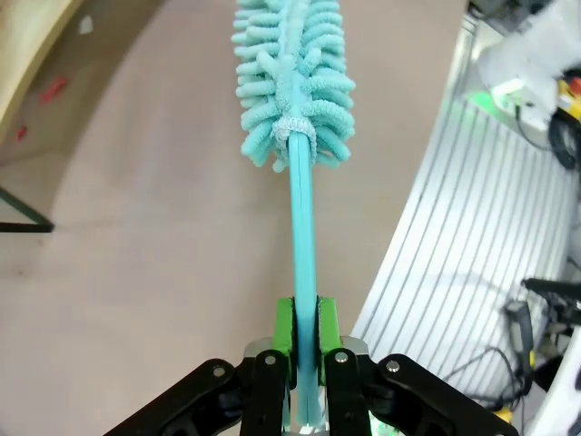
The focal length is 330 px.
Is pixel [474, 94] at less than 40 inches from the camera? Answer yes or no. yes
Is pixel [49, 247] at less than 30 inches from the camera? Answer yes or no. yes
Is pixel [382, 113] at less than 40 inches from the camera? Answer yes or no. yes
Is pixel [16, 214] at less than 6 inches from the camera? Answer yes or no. no
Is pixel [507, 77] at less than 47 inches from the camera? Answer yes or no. yes
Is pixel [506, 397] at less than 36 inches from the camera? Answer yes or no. yes
